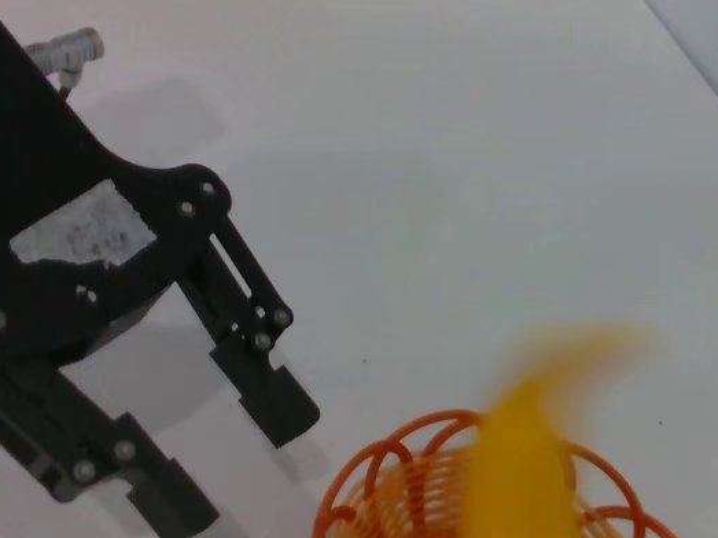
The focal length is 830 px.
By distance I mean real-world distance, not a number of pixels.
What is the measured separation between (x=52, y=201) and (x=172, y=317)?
14.3cm

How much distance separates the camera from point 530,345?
33.7 centimetres

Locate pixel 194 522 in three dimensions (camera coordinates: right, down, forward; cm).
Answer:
(-3.5, 5.5, 18.2)

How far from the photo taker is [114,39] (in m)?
0.411

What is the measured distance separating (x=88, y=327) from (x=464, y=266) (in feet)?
0.705

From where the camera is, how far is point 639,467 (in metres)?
0.308

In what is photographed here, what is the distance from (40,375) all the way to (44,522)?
109mm

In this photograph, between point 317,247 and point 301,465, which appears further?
point 317,247

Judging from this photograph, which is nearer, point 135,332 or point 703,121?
point 135,332

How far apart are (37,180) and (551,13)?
42.3cm

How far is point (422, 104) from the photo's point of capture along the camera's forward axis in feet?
1.411

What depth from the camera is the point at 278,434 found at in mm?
222

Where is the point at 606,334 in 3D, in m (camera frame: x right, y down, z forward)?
(0.105, 0.028, 0.349)

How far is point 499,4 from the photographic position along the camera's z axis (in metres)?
0.515

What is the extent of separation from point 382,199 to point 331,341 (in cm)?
8.5

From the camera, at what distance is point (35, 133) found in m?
0.172

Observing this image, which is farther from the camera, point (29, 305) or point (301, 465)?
point (301, 465)

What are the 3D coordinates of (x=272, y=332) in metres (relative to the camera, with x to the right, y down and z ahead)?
(-0.022, 0.017, 0.217)

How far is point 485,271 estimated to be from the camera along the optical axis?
0.360m

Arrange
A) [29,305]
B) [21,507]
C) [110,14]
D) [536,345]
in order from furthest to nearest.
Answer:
1. [110,14]
2. [536,345]
3. [21,507]
4. [29,305]

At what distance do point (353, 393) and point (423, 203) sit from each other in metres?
0.112

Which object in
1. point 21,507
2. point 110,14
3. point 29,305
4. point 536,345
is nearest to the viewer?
point 29,305

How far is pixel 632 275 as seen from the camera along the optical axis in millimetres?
377
